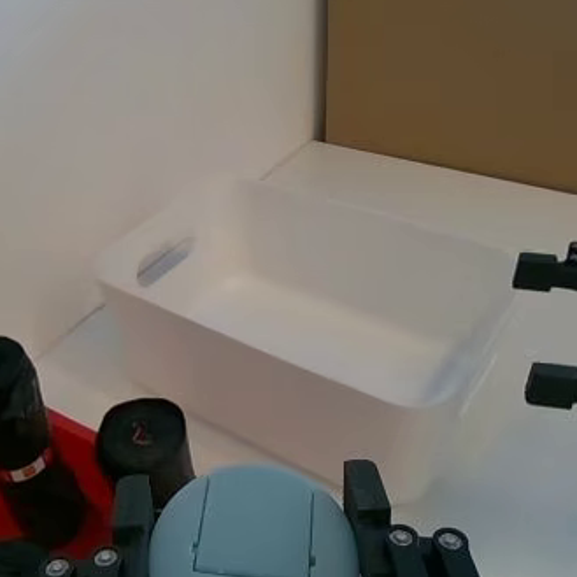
1. Tell me how wide the white box is. Give it in inches.
The real width of the white box is roughly 11.8 inches.
2. Estimate how far from the lens the white box is. Give it in inches.
The white box sits 25.3 inches from the camera.
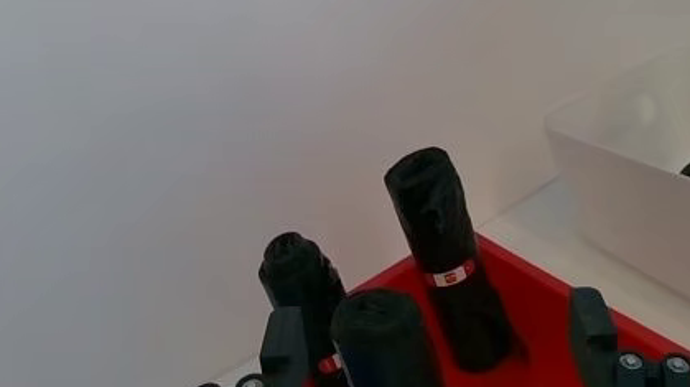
3. Tell me how wide the black roll at x=424, y=181 is. Give it in inches.
The real width of the black roll at x=424, y=181 is roughly 1.5 inches.
4. Estimate how far from the lens the black roll at x=424, y=181 is. Give it in inches.
The black roll at x=424, y=181 sits 15.6 inches from the camera.
